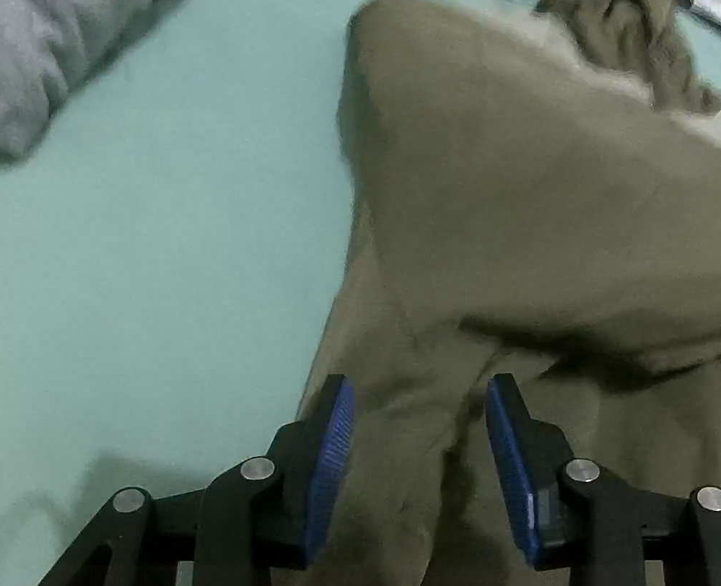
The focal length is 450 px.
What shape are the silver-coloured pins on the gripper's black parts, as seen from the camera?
Round, like small discs

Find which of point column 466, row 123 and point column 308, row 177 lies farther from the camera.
point column 308, row 177

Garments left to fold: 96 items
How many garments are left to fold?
There are 96 items left to fold.

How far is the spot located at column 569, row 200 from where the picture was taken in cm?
~14.3 cm

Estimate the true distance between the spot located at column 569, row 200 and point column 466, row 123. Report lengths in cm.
~5.1 cm

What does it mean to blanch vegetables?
Boil briefly, then cool quickly

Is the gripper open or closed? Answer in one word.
Open

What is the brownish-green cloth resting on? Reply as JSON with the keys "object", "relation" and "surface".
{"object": "brownish-green cloth", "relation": "on", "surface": "pale green-blue surface"}

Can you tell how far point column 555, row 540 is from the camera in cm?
~6.2 cm

